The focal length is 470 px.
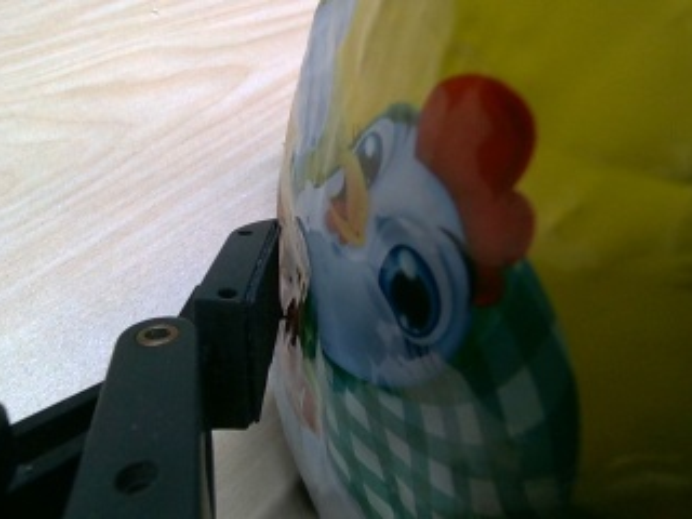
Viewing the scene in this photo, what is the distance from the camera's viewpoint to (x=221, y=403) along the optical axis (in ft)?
0.269

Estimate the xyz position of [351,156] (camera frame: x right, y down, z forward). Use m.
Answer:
(0.001, -0.015, 0.069)

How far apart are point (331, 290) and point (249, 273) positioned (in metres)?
0.021

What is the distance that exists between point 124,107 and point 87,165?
2.9 cm

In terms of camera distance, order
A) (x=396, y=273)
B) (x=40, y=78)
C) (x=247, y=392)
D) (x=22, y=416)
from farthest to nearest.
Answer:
(x=40, y=78) > (x=22, y=416) > (x=247, y=392) > (x=396, y=273)

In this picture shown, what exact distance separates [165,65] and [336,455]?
16.1 centimetres

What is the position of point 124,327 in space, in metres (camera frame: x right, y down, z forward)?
(-0.057, 0.017, 0.119)

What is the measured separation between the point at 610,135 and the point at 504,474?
38mm

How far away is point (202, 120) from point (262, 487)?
0.402 ft

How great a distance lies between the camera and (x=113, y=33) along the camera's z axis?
18.1 cm

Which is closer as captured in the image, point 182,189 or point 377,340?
point 377,340

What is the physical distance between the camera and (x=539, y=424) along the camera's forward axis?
5.0cm

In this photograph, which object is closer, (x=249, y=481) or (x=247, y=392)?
(x=247, y=392)

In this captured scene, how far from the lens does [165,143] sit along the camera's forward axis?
0.157 metres

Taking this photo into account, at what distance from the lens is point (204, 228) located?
14.2 cm

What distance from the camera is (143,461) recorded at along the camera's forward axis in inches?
2.05

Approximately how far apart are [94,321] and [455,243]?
0.102 m

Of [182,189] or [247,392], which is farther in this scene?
[182,189]

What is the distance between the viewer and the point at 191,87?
0.573 ft

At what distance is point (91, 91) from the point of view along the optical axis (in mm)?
161

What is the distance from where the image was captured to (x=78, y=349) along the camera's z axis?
11.4cm

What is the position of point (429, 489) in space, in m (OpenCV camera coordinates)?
(0.011, 0.031, 0.063)

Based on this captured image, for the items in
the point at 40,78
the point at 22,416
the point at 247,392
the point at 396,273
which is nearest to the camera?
the point at 396,273
